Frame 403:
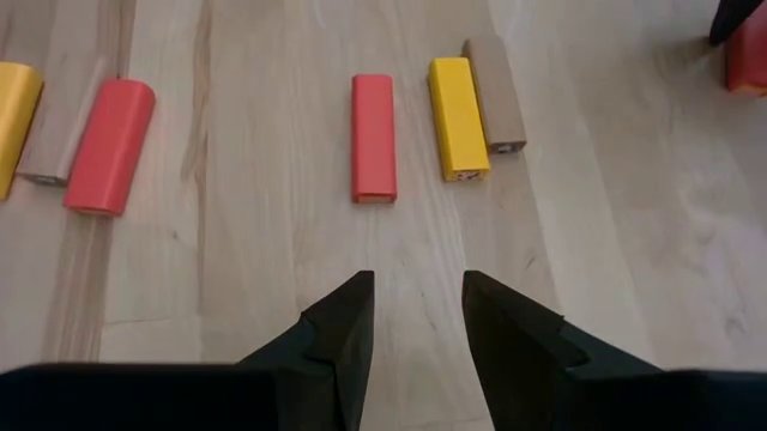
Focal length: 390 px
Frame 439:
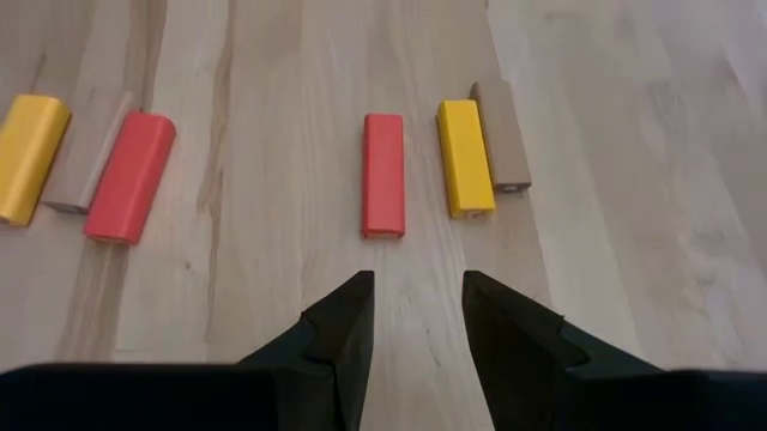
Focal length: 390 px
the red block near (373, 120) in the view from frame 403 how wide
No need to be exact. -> About 1 inch, judging by the image.
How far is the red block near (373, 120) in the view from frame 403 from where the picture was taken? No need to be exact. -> Roughly 9 inches.
